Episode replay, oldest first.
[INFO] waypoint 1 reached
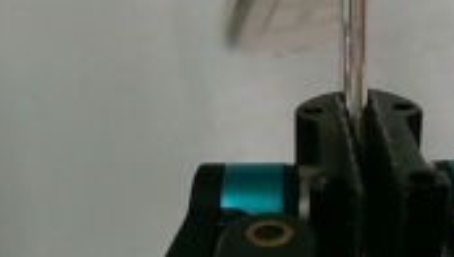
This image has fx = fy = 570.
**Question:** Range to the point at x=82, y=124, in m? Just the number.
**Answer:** 0.254

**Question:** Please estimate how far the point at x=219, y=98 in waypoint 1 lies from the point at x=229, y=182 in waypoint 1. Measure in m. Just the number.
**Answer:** 0.179

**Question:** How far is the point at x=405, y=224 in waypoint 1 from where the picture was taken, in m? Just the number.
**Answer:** 0.070

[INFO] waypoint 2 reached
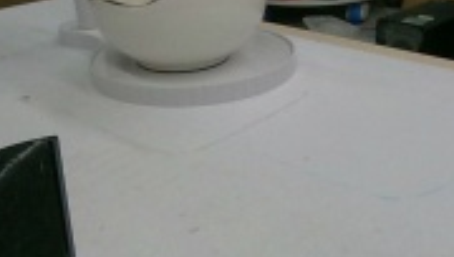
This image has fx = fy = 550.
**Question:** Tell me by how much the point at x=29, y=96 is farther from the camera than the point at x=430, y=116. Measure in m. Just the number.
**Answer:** 0.074

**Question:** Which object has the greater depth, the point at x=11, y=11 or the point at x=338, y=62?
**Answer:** point at x=11, y=11

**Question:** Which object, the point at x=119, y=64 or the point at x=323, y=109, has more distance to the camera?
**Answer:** point at x=119, y=64

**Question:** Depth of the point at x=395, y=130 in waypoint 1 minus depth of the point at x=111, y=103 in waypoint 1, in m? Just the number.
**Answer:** -0.174

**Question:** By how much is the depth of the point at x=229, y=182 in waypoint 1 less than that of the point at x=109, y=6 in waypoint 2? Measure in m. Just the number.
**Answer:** 0.307

